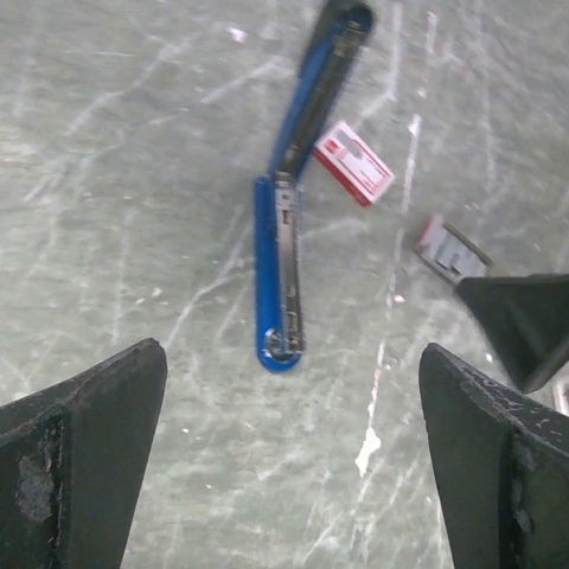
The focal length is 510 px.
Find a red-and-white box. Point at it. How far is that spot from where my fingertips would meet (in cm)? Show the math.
Where the fingertips would meet: pixel (290, 347), depth ≈ 14.9 cm
Red-and-white box: pixel (343, 151), depth ≈ 42.7 cm
Ahead = object depth - fingertip depth = 42.7 - 14.9 = 27.8 cm
Right of the fingertips ≈ 3.2 cm
Down from the fingertips ≈ -13.1 cm
Distance = sqrt(ahead^2 + right^2 + down^2) = sqrt(27.8^2 + 3.2^2 + (-13.1)^2) = 30.9 cm
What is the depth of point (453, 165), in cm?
49.2
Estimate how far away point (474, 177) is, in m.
0.50
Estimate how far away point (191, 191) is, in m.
0.39
